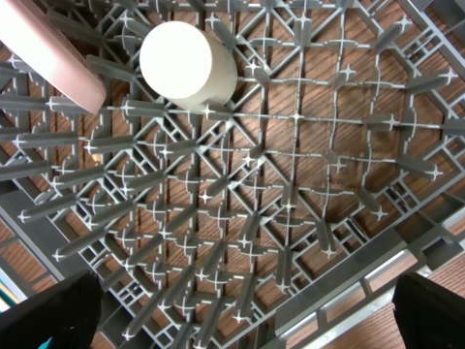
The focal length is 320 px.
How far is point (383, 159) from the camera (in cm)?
32.4
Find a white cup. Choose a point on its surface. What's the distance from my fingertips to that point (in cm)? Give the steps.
Where the fingertips would meet: at (246, 288), depth ≈ 9.5 cm
White cup: at (188, 68), depth ≈ 23.9 cm
Forward = object depth − fingertip depth = 23.9 − 9.5 = 14.4 cm
Right of the fingertips ≈ -4.5 cm
Down from the fingertips ≈ -11.5 cm
Total distance = √(forward² + right² + down²) = √(14.4² + (-4.5)² + (-11.5)²) = 19.0 cm
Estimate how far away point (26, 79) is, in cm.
37.9
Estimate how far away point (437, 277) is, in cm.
34.6
